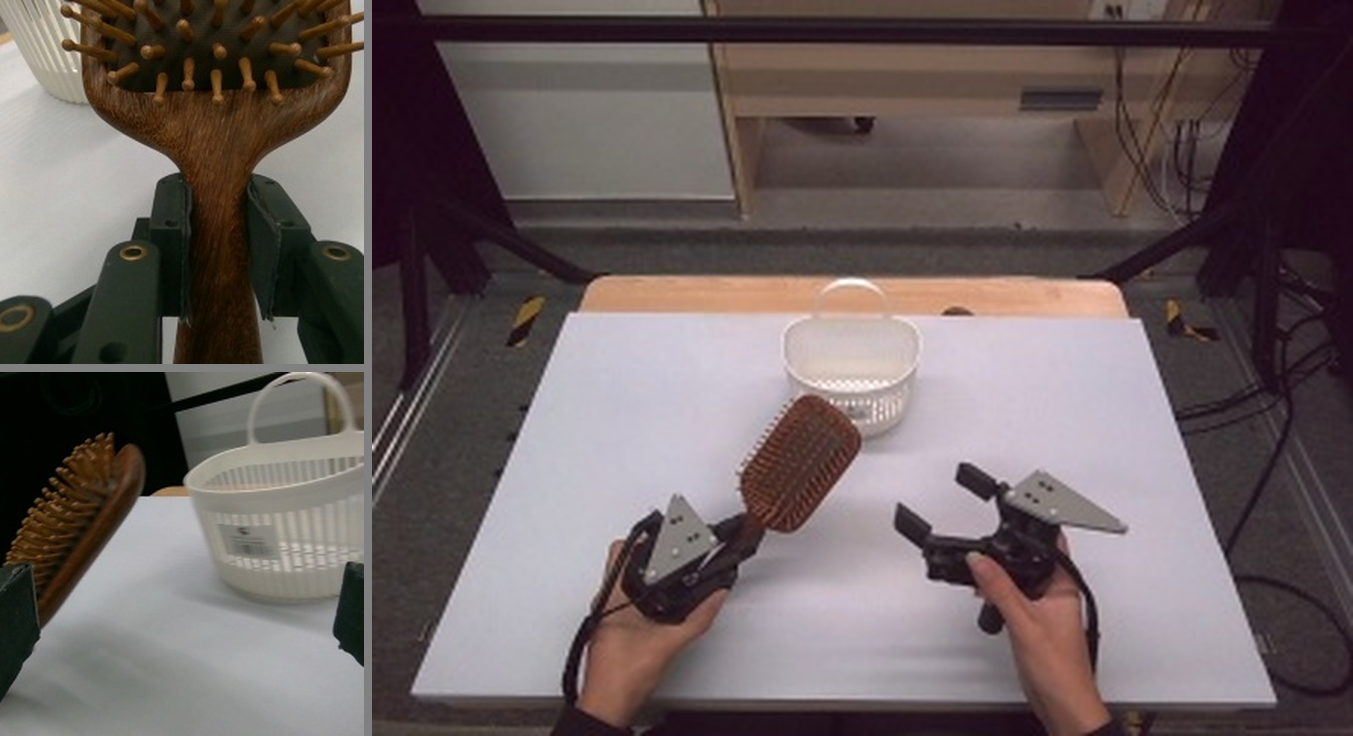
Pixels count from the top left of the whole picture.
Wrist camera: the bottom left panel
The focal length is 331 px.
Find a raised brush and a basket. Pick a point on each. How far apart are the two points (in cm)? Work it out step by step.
Raised brush: pixel (78, 515), depth: about 17.7 cm
Basket: pixel (290, 515), depth: about 22.0 cm
Offset across the image: about 13.2 cm
Depth offset = 22.0 - 17.7 = 4.3 cm
Straight-line distance = sqrt(offset across the image^2 + depth offset^2) = sqrt(13.2^2 + 4.3^2) = 13.9 cm
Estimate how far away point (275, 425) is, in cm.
140.5
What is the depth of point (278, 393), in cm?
133.3
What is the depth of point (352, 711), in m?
0.177
